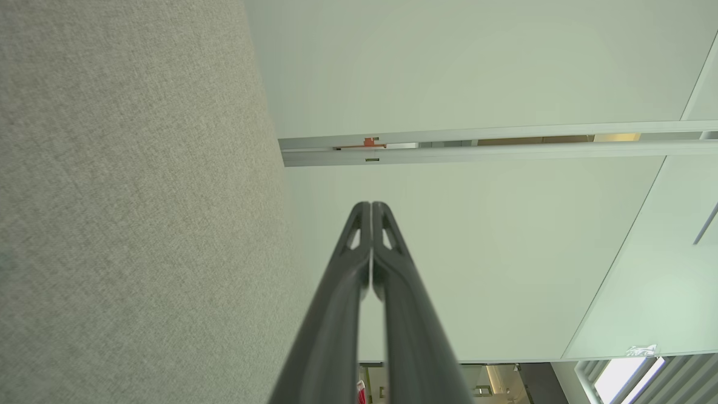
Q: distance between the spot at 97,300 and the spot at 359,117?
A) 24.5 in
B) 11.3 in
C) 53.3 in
A) 24.5 in

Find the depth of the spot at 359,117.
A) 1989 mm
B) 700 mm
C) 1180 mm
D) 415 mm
B) 700 mm

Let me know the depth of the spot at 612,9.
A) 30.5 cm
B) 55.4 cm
B) 55.4 cm

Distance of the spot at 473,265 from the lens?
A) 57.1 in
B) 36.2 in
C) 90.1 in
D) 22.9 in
B) 36.2 in

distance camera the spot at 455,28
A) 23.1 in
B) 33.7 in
A) 23.1 in

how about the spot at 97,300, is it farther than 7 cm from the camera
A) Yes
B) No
A) Yes

